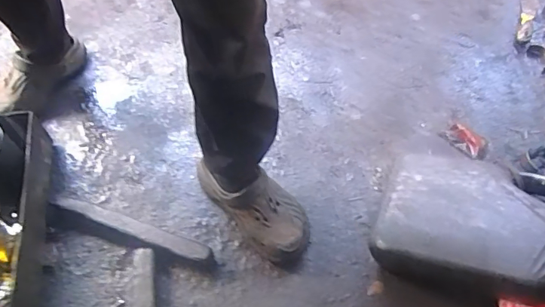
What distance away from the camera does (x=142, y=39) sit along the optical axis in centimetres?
112.3

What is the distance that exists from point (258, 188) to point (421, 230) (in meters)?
0.283

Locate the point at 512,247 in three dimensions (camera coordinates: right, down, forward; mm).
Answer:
(346, 136, 671)

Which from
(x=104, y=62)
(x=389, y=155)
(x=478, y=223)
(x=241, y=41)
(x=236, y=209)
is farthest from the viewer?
(x=104, y=62)

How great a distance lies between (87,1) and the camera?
117.1 cm

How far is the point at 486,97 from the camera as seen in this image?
1.036 meters

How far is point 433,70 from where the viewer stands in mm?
1084

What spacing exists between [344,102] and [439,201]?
1.164ft

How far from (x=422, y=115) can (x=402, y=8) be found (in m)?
0.324

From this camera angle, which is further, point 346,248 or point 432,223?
point 346,248

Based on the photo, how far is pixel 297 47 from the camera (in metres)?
1.110

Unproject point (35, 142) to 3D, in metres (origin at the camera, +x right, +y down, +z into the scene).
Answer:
(-0.449, -0.020, 0.864)

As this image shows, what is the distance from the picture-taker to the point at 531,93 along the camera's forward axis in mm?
1053

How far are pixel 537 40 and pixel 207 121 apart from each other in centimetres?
87.3

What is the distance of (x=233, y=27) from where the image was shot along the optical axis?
537 mm

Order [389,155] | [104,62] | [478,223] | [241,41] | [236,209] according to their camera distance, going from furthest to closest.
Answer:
[104,62] > [389,155] > [236,209] > [478,223] > [241,41]

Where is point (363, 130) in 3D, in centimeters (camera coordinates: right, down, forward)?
(19.5, -4.8, 99.4)

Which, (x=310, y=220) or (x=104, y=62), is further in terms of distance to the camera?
(x=104, y=62)

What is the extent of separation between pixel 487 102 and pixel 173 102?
69.3 centimetres

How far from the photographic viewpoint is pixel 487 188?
2.417ft

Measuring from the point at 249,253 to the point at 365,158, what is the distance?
0.311 meters

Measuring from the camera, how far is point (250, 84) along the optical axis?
0.648 meters

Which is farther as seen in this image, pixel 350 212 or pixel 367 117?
pixel 367 117
